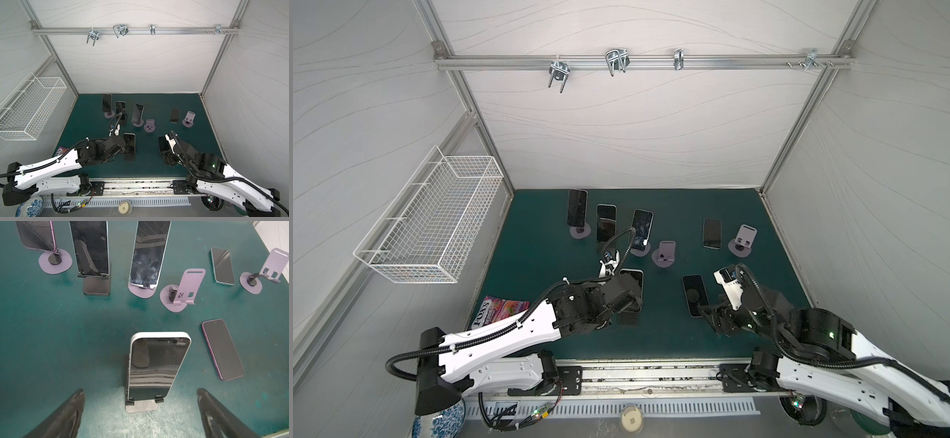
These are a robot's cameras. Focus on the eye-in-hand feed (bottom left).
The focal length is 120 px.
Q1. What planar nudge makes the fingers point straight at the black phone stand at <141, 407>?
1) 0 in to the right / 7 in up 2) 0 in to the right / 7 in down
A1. 2

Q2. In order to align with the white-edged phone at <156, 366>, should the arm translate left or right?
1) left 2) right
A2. 2

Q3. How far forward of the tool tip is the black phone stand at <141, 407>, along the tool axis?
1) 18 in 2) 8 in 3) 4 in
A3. 3

